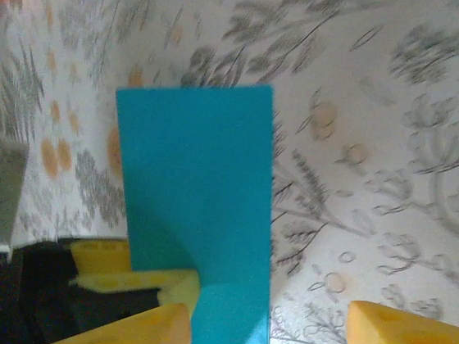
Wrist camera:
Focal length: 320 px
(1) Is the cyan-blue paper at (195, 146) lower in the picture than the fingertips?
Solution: no
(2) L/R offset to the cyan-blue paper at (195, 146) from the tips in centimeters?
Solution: 3.6 cm to the left
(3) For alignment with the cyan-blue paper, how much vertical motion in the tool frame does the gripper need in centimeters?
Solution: 2.5 cm up
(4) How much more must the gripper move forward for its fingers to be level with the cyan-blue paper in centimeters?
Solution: 9.0 cm
